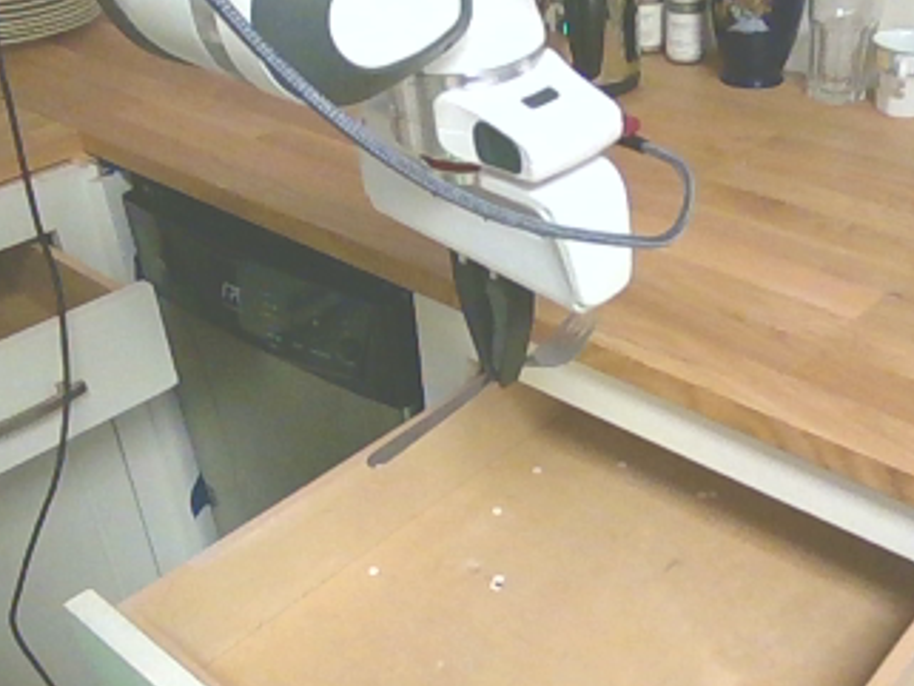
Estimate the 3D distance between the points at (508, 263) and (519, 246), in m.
0.019
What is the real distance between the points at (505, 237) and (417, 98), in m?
0.091
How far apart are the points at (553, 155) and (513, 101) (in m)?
0.040
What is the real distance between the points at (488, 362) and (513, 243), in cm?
11.8
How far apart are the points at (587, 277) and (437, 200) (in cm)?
12.1
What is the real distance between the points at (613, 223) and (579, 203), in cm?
2.6
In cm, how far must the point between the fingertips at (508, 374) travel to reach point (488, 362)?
1.8
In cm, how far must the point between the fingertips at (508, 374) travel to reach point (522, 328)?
4.2
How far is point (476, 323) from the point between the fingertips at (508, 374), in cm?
4.4
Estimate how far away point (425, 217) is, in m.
0.660
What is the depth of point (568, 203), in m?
0.554
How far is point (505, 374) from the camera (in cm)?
69.7
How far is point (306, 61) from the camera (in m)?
0.467
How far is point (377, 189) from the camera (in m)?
0.686
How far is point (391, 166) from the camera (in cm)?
66.2
